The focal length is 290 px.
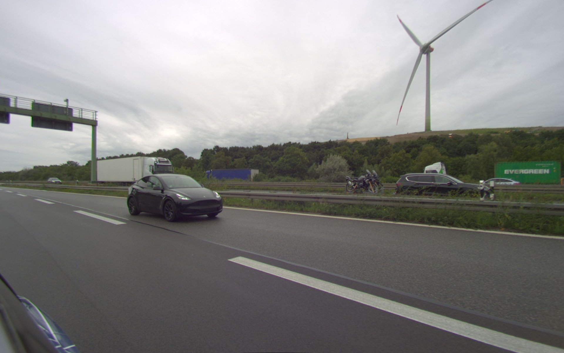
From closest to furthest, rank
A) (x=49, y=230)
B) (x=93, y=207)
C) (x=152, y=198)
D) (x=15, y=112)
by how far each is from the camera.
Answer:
1. (x=49, y=230)
2. (x=152, y=198)
3. (x=93, y=207)
4. (x=15, y=112)

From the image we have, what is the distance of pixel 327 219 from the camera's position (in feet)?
33.1

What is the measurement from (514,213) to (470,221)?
3.59ft

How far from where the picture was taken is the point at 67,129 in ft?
97.0

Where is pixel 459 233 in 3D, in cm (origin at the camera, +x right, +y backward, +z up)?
(476, -768, -146)

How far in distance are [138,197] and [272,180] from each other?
27880 millimetres

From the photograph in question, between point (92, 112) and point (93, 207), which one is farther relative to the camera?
point (92, 112)

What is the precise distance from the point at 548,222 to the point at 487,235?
4.97ft

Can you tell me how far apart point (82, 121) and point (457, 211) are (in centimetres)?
3346

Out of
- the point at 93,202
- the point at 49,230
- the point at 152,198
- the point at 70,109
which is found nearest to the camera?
the point at 49,230

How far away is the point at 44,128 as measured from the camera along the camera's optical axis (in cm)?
2814

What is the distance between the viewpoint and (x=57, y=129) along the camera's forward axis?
28.9 meters

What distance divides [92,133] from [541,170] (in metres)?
49.5

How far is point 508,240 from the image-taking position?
6685mm

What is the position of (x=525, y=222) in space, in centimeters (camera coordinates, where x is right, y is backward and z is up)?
(650, -768, -120)

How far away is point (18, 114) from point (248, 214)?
2702 cm

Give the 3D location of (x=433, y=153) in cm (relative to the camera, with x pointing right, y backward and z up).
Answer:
(3398, -6401, 472)

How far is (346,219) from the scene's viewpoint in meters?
10.3

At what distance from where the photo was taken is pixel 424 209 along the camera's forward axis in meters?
9.28

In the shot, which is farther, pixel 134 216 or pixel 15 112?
pixel 15 112

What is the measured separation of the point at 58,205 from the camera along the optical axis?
16322 mm

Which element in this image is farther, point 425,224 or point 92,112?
point 92,112

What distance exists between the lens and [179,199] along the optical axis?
11.5 m
